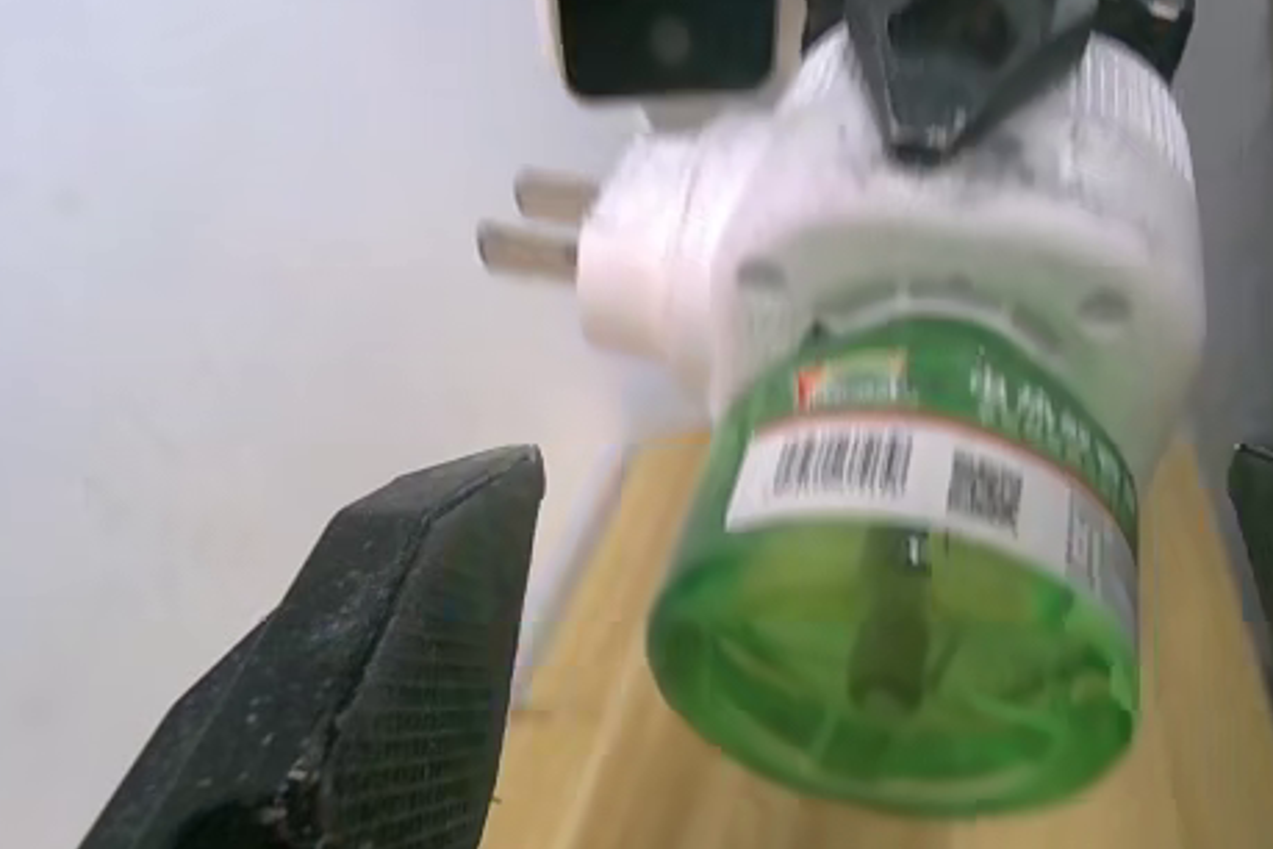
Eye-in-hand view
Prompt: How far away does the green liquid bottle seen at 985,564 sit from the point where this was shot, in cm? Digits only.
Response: 8.3

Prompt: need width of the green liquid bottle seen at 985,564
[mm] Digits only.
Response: 39

